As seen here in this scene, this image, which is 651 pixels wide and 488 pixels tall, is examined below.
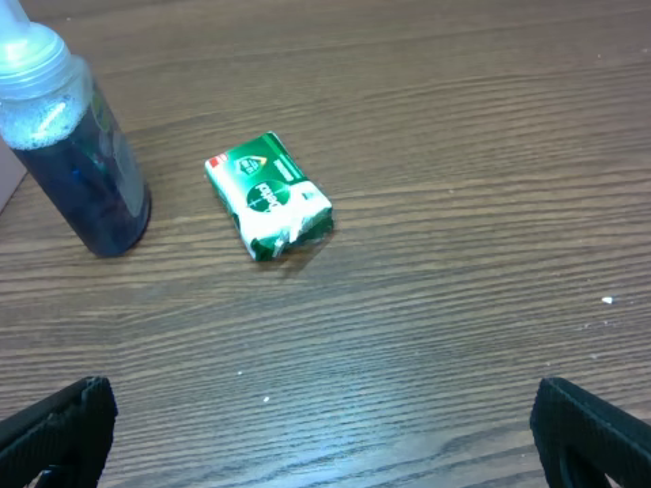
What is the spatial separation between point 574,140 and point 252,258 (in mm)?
251

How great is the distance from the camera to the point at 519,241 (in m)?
0.274

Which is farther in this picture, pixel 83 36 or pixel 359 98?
pixel 83 36

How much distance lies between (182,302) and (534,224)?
0.733 feet

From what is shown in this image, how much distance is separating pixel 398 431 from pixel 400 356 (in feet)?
0.124

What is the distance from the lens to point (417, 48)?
0.425 metres

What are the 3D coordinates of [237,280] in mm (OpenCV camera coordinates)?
(-54, 22, 269)

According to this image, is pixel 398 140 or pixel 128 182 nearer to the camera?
pixel 128 182

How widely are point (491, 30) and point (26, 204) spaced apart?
0.444 meters

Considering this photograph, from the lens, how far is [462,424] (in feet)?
0.686

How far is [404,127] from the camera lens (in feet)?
1.151

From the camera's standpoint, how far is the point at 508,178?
1.009ft

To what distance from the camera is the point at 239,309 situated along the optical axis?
25.6 centimetres

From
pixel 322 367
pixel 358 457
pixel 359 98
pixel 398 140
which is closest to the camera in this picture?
pixel 358 457

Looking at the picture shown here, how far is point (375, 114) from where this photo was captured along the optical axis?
36.4 centimetres

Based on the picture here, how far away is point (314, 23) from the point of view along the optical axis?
1.548 ft

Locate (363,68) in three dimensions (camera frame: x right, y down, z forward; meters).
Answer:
(0.035, -0.163, 0.408)

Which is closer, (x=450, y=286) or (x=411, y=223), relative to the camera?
(x=450, y=286)

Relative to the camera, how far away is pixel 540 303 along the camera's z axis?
0.808 ft

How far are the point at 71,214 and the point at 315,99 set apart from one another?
0.218 metres

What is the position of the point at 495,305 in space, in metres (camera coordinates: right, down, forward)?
(0.095, 0.034, 0.247)

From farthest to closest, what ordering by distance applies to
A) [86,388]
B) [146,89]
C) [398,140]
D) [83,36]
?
1. [83,36]
2. [146,89]
3. [398,140]
4. [86,388]

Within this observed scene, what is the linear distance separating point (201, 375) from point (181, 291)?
0.058 metres
